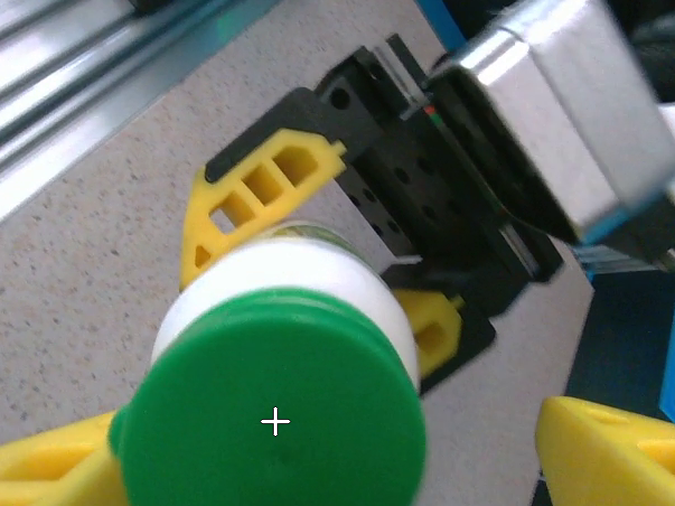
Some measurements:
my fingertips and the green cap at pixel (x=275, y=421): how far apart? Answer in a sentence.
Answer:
It measures 4.2 cm.
